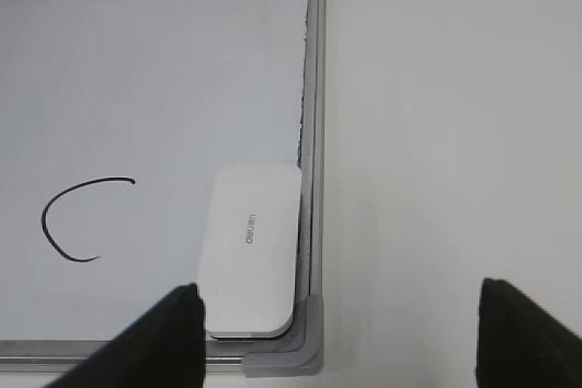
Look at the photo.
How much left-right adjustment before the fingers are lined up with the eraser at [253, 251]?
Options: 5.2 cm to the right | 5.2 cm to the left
5.2 cm to the left
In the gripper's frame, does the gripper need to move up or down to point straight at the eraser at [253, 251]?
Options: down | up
down
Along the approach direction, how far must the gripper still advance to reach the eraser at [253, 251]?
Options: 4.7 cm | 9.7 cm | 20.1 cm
20.1 cm
